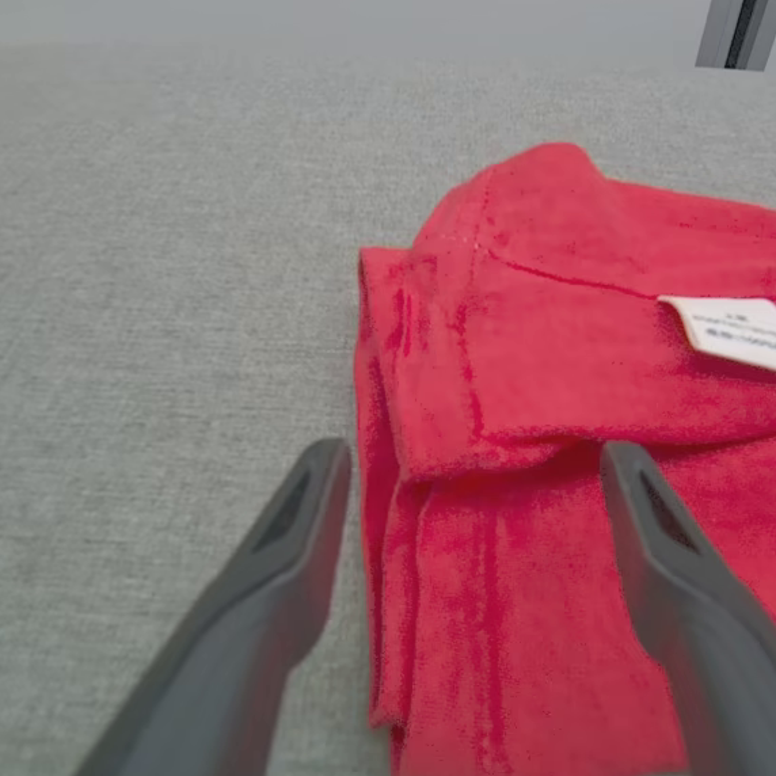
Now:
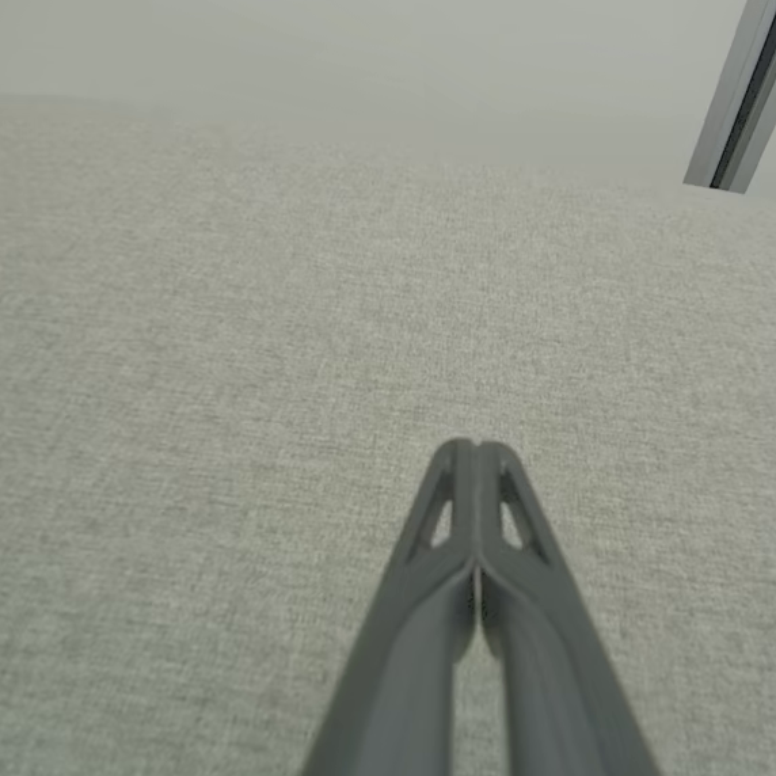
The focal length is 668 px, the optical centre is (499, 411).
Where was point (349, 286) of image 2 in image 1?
[317, 190]
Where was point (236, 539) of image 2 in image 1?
[199, 450]
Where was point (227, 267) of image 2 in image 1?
[187, 184]
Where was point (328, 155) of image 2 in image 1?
[297, 67]
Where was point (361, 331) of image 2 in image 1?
[330, 233]
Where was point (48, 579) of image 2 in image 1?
[2, 506]
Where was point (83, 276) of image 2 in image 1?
[37, 206]
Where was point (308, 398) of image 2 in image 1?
[274, 303]
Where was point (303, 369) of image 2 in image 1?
[268, 276]
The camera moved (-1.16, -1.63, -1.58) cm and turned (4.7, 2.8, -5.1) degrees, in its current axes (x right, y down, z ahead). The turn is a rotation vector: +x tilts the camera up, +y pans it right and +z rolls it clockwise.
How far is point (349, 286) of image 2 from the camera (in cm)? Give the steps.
Same point in image 1: (317, 190)
Lens distortion: small
Corrected for the turn = (317, 190) rotated by (-4.7, -2.8, 5.1) degrees = (304, 230)
Shift in y = 230 - 286 = -56 px
Pixels from centre = 230 - 411 = -181 px
Depth = (focal length × move down - pixels from centre × move ahead) / shift = (668 × (-1.63) - (-181) × (-1.58)) / (-56) = (-1088.84 - 285.98) / (-56) = -1374.82 / (-56) = 24.6 cm
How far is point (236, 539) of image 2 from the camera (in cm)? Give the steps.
Same point in image 1: (199, 450)
Lens distortion: small
Corrected for the turn = (199, 450) rotated by (-4.7, -2.8, 5.1) degrees = (152, 478)
Shift in x = 152 - 236 = -84 px
Pixels from centre = 152 - 499 = -347 px
Depth = (focal length × move right - pixels from centre × move ahead) / shift = (668 × (-1.16) - (-347) × (-1.58)) / (-84) = (-774.88 - 548.26) / (-84) = -1323.14 / (-84) = 15.8 cm
